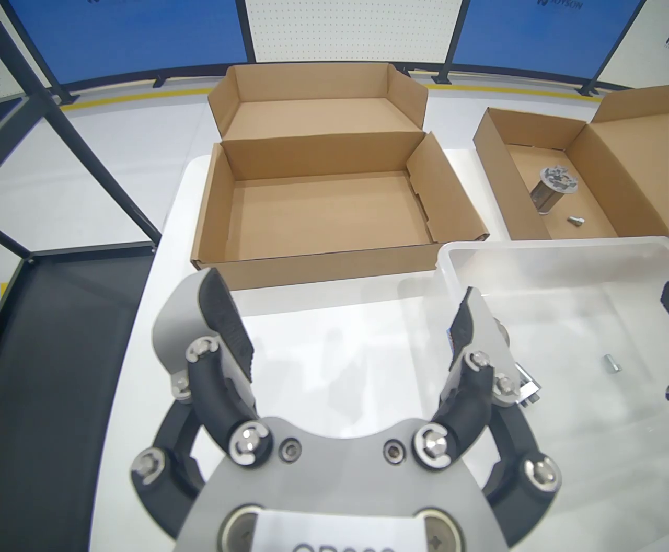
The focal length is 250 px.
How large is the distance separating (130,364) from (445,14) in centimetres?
226.8

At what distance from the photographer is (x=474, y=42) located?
1.555 meters

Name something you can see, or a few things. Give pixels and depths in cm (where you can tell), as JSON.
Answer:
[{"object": "clear tray", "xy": [522, 246]}, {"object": "small bolt", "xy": [575, 221], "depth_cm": 37.6}, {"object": "bracket", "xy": [528, 387], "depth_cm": 24.4}]

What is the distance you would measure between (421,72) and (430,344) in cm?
221.5

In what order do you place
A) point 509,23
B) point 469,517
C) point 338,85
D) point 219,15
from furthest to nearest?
1. point 509,23
2. point 219,15
3. point 338,85
4. point 469,517

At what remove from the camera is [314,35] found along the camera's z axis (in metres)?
1.392

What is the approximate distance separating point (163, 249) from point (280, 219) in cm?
16.6

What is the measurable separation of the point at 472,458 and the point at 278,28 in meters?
1.982

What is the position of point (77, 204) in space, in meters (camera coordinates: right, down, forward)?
(-1.172, -0.342, 1.079)

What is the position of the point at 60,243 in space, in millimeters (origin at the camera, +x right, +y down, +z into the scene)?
(-1138, -145, 977)

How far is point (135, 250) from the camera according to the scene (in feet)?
1.686

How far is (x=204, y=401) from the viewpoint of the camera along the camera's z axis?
74 mm

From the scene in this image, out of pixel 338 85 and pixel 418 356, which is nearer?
pixel 418 356

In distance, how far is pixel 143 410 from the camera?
24.7 centimetres

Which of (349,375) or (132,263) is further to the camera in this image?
(132,263)

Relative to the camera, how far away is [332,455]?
61 millimetres

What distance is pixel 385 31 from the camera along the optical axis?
4.714ft

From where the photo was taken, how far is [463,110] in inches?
60.91
